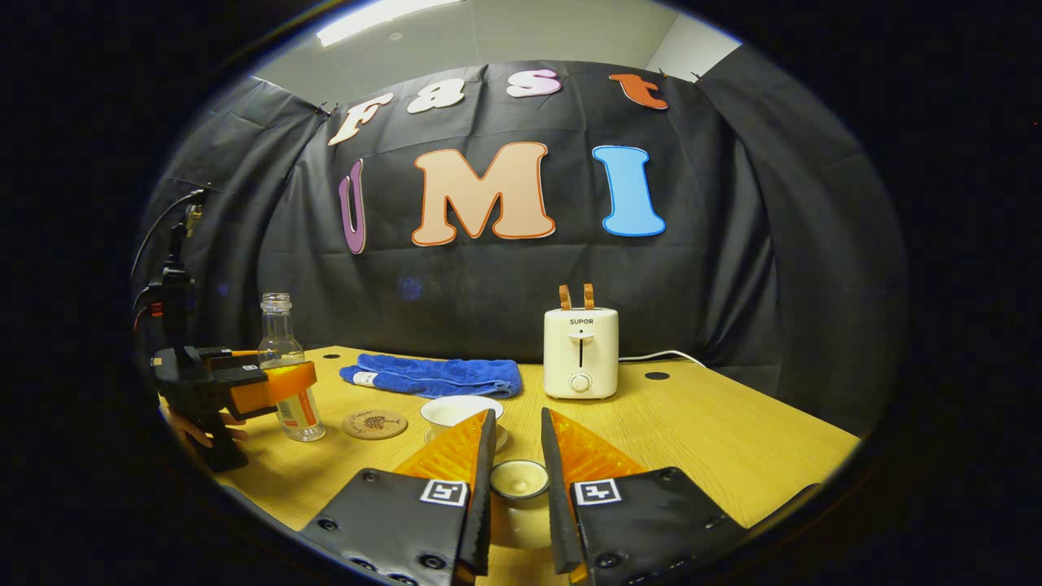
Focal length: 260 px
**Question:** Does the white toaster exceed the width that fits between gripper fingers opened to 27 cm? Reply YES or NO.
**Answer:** NO

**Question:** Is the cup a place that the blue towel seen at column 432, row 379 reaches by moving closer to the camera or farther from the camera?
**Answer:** closer

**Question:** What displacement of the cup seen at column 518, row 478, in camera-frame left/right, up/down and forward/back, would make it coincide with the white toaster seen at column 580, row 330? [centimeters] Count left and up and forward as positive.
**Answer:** [-9.3, 3.1, 30.4]

